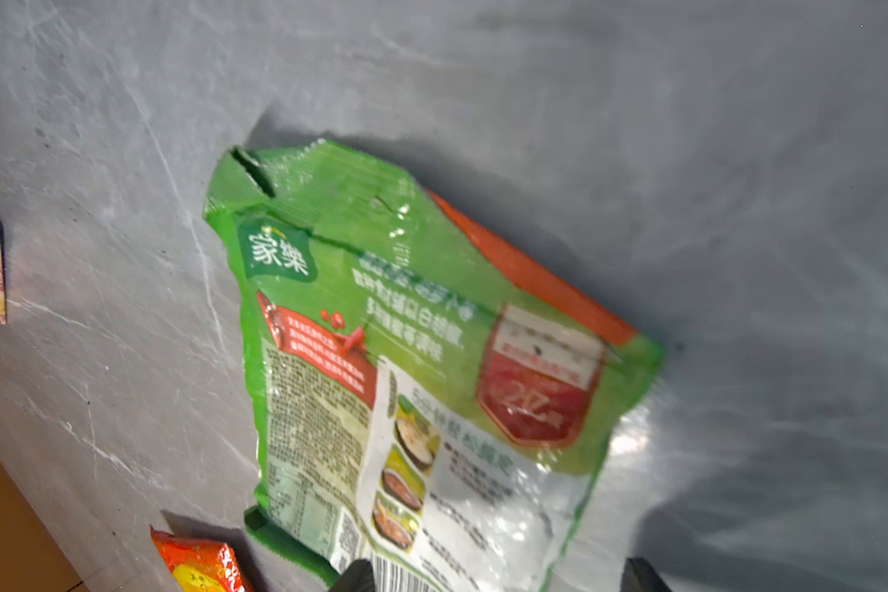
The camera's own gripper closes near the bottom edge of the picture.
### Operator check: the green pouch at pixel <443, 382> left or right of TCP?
left

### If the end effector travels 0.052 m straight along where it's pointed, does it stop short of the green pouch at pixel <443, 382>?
No.

